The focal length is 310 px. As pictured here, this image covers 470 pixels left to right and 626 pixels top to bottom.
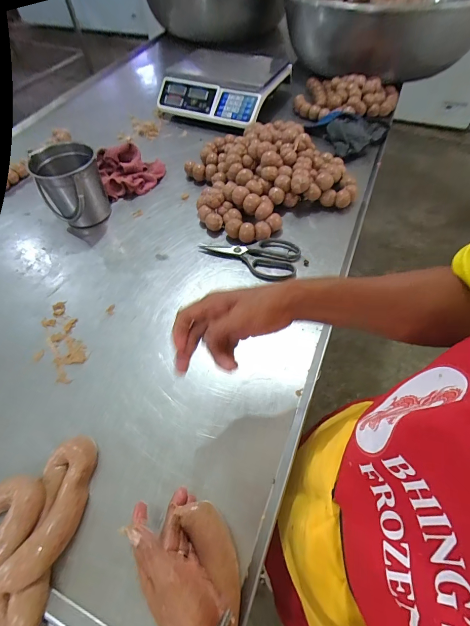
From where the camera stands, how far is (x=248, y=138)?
74.4cm

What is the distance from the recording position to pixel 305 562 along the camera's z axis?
1.075 feet

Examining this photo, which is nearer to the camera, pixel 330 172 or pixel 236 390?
pixel 236 390

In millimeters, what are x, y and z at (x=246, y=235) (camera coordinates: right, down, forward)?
(23, -160, 631)

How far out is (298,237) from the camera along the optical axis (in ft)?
2.118

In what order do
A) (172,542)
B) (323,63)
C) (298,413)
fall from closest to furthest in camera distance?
(172,542) < (298,413) < (323,63)

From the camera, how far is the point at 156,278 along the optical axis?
603 mm

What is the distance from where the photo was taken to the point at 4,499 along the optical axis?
0.379 m

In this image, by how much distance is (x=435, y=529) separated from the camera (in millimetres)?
178

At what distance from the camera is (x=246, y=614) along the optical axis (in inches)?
12.53

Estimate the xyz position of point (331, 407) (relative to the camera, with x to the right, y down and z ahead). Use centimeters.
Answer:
(37.4, 36.8, 119.1)

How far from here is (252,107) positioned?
814 millimetres

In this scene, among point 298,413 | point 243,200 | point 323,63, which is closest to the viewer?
point 298,413

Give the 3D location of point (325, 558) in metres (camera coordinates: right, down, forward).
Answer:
(0.093, 0.253, 0.316)

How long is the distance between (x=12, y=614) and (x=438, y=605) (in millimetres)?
415

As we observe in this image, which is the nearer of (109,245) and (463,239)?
(109,245)

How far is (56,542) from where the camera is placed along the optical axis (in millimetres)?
348

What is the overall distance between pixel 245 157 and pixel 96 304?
1.522ft

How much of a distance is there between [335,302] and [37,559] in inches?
16.96

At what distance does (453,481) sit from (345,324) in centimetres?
20.0

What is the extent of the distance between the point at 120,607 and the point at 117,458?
0.511 feet

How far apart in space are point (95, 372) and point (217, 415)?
213mm
